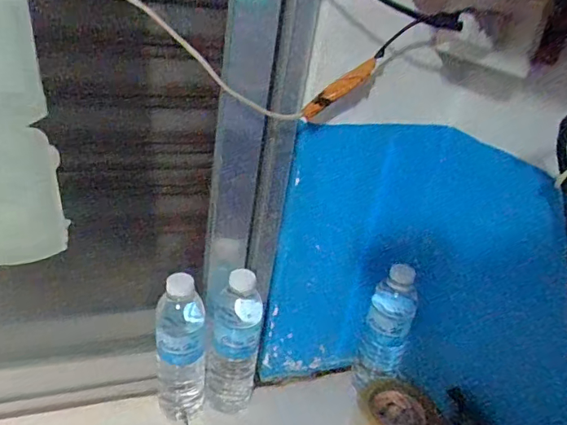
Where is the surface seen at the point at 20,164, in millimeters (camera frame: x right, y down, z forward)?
(-265, -49, 478)

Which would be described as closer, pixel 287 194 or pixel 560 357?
pixel 560 357

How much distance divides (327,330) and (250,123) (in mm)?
336

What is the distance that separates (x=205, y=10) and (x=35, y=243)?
0.309 m

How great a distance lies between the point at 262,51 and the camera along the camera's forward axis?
1.626ft

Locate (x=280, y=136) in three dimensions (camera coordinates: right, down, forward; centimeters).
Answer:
(-0.4, -8.9, 57.6)

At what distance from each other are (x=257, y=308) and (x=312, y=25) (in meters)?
0.329

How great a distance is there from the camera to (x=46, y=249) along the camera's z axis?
0.531m

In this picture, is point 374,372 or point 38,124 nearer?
point 38,124

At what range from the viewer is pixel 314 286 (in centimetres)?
68.0

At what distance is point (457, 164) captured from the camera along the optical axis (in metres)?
0.574

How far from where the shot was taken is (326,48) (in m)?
0.510

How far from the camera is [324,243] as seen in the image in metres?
0.657

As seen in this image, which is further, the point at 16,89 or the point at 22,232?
the point at 22,232

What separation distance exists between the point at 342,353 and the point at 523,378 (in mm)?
255

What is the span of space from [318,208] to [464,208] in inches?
6.67

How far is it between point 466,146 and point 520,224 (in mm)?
102

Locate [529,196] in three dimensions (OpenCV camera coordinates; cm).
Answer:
(24.0, -1.6, 50.2)

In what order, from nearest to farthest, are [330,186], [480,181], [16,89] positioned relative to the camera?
[16,89], [480,181], [330,186]

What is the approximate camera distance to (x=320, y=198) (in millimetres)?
624

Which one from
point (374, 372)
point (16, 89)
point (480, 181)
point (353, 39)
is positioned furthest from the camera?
point (374, 372)

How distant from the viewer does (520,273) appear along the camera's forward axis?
1.714 feet

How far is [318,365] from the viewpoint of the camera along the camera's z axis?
73.0 centimetres
